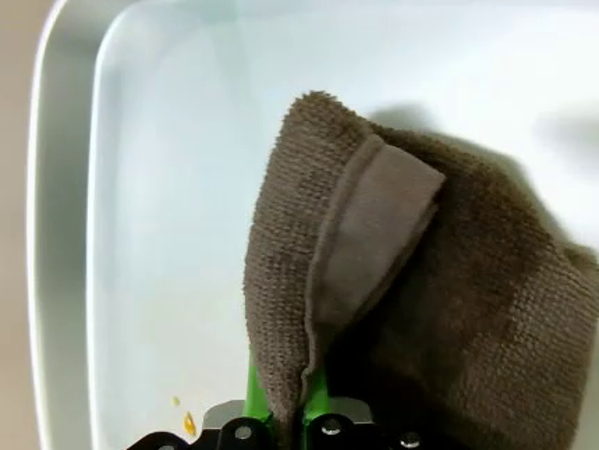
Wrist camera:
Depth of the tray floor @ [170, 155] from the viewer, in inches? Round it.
8 inches
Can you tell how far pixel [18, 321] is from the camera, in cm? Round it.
29 centimeters
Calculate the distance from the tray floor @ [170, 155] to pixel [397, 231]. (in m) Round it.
0.12 meters
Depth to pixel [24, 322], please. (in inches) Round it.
11 inches
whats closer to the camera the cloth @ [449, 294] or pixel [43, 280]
The cloth @ [449, 294]
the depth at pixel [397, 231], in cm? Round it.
12 centimeters
